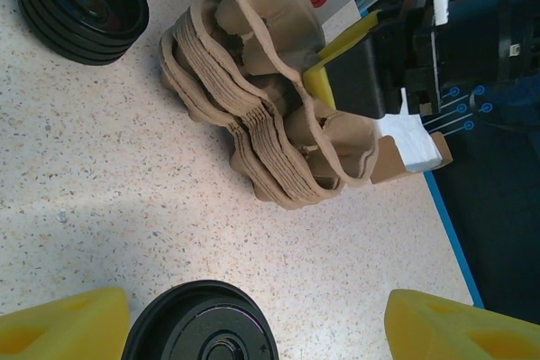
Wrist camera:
gripper advance to level with the black lid at <202, 343>	4 centimetres
lateral and vertical end effector move to the black lid at <202, 343>	Left by 3 centimetres, down by 7 centimetres
